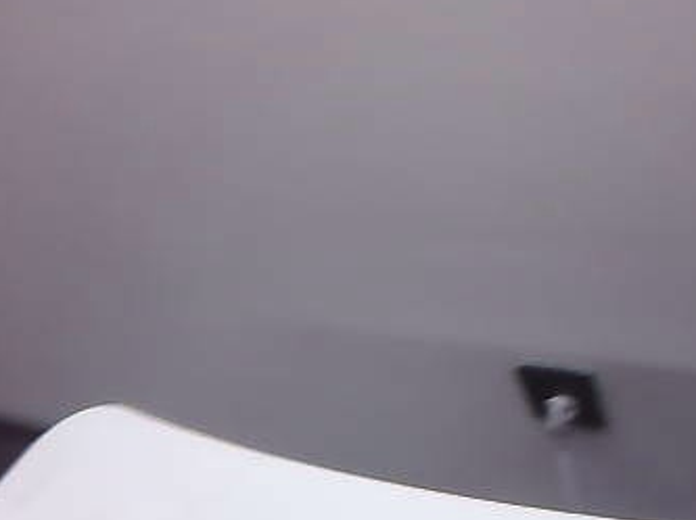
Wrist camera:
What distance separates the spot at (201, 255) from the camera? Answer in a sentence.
It's roughly 1.172 meters from the lens.
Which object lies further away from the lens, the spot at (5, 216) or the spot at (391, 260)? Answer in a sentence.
The spot at (5, 216) is the more distant one.
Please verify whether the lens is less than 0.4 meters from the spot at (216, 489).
No
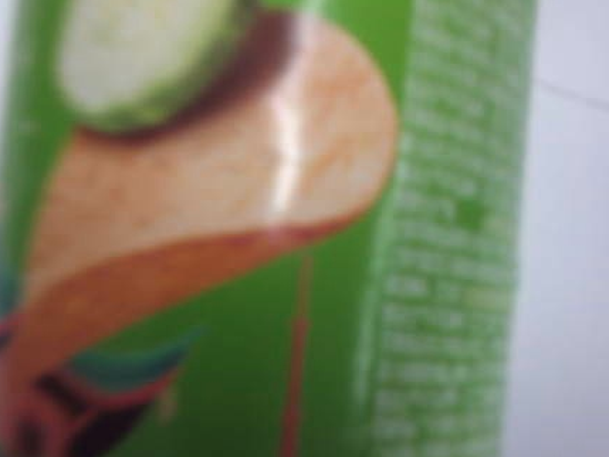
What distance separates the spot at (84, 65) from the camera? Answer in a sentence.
It's roughly 0.065 meters from the lens.
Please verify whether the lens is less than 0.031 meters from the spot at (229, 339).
No
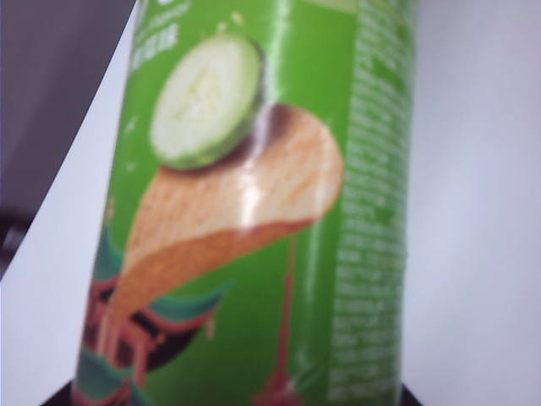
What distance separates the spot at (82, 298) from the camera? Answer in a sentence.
It's roughly 0.277 meters from the lens.
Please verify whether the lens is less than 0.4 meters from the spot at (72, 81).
No
